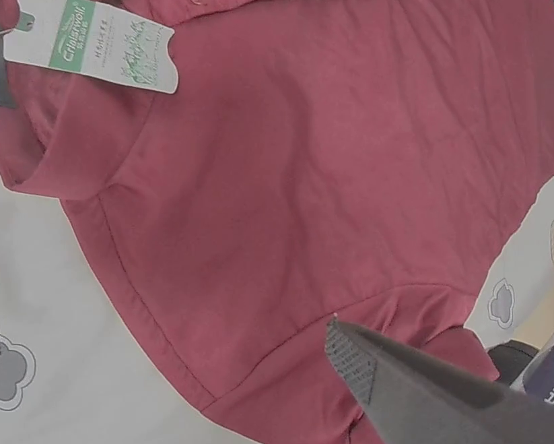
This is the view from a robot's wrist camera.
Query: depth from camera for the point at [98, 61]
(Unit: cm) Just the number.
Result: 15
Query: Estimate depth: the point at [342, 121]. (Unit: cm) Just the number.
Result: 24
Query: Distance of the point at [342, 121] relative to the point at [351, 282] in cm? Just the number.
Result: 11
